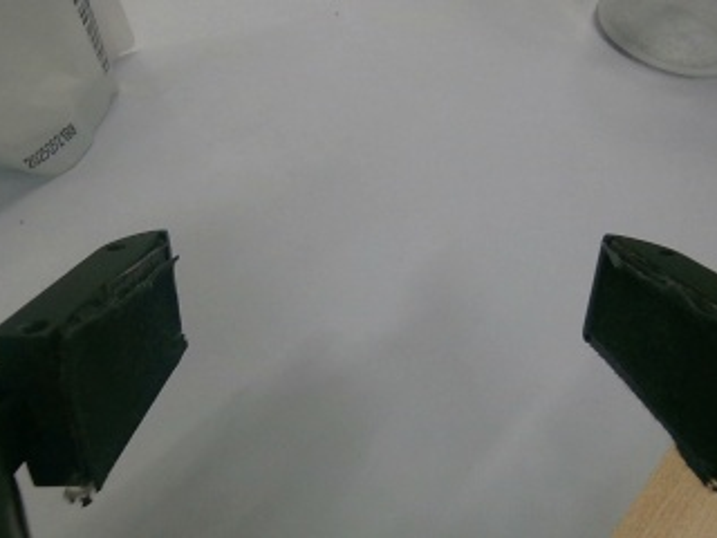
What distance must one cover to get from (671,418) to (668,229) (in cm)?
13.3

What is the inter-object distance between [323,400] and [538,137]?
145 millimetres

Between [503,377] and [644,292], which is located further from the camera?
[503,377]

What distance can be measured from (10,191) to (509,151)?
0.605 feet

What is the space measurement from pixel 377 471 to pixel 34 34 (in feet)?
0.533

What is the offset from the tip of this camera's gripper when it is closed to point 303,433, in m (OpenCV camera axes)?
(-0.023, 0.042, 0.018)

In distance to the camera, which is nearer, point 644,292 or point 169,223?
point 644,292

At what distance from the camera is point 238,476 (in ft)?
0.400

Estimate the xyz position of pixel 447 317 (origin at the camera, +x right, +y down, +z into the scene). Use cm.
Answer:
(2.8, 1.5, 15.4)

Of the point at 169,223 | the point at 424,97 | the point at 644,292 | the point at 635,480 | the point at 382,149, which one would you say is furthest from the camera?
the point at 424,97

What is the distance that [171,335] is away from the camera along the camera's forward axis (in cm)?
9.1

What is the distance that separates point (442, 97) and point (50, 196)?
158mm

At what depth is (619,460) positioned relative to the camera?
0.136 meters

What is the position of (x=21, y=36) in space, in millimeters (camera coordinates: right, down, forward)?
(-100, -69, 142)

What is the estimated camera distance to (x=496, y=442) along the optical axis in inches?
5.30

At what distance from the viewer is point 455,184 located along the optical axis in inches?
7.32

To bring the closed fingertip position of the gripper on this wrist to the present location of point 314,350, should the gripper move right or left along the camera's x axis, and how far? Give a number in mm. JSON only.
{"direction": "left", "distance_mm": 21}

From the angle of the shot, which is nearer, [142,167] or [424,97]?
[142,167]

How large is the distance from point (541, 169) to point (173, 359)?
0.530ft

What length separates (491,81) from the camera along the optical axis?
0.224 meters

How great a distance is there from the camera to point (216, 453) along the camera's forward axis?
12.4cm

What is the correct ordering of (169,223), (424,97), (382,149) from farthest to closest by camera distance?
(424,97)
(382,149)
(169,223)

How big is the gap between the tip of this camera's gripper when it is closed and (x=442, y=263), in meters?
0.057

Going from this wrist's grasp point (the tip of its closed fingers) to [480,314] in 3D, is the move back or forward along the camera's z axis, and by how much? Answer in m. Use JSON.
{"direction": "forward", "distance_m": 0.044}

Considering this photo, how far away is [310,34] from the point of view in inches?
8.98

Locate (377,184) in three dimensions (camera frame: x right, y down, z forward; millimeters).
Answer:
(7, -31, 181)

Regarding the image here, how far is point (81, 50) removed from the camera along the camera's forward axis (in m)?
0.163
